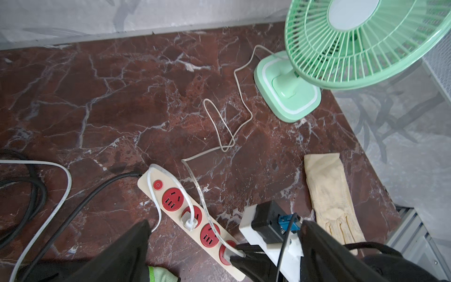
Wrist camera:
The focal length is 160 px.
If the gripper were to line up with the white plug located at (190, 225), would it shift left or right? left
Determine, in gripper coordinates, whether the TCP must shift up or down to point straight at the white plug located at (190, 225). down
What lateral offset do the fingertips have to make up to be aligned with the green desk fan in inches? right by 7.7
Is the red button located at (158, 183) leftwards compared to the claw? yep
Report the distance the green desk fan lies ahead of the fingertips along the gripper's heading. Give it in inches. 8.5
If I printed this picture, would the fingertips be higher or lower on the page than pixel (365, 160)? lower
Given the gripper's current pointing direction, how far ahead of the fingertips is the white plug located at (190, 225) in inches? 4.4
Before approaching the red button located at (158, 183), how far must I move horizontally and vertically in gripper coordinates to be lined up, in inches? left by 4.6 / down by 4.1
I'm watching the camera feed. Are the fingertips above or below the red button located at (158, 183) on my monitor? below
